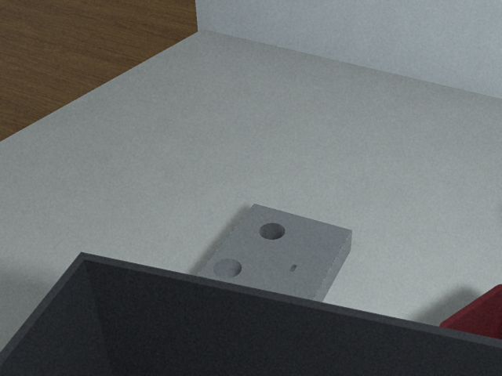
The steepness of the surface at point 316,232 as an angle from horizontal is 0°.
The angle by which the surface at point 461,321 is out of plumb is 1°.
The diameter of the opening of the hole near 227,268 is 0.029 meters.
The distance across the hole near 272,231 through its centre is 0.028 meters.
